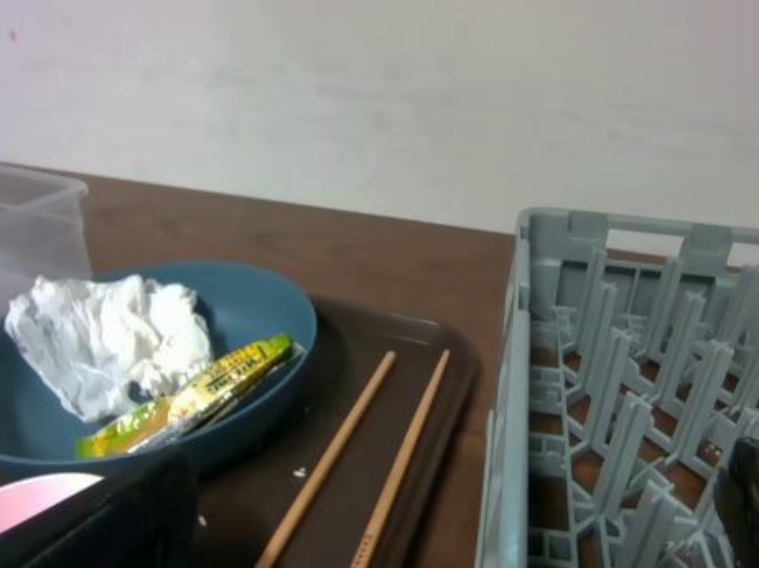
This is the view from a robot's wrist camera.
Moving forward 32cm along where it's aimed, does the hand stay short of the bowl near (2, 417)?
No
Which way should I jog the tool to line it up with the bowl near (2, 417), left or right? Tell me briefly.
The bowl near (2, 417) is positioned to the gripper's left.
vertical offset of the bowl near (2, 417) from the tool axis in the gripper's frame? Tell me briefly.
It's 11.5cm down.
